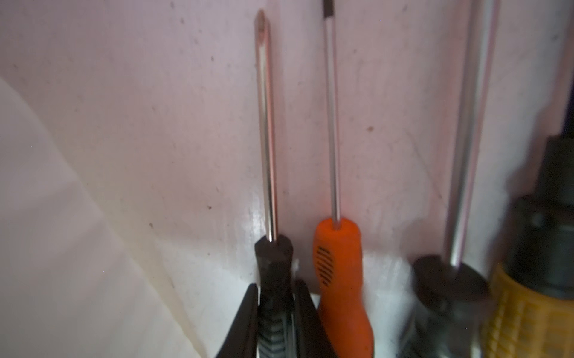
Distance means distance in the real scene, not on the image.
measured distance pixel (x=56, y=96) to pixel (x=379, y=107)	12 cm
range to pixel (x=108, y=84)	8 cm
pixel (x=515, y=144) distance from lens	6 cm
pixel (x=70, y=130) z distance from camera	9 cm
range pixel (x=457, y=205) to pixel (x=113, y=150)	13 cm
